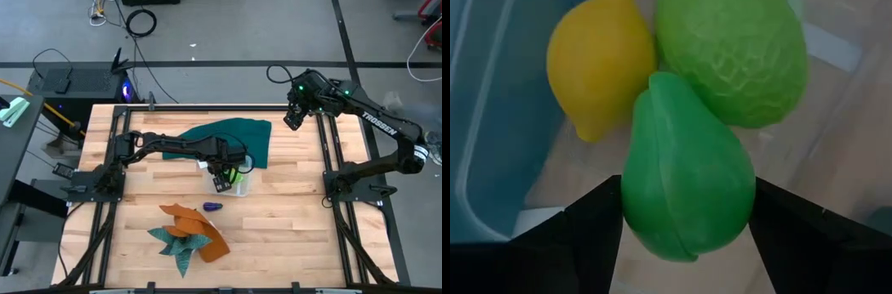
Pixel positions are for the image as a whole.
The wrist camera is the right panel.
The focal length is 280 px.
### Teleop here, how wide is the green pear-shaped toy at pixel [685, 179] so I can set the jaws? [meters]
0.041 m

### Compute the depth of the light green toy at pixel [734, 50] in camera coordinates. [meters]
0.086 m

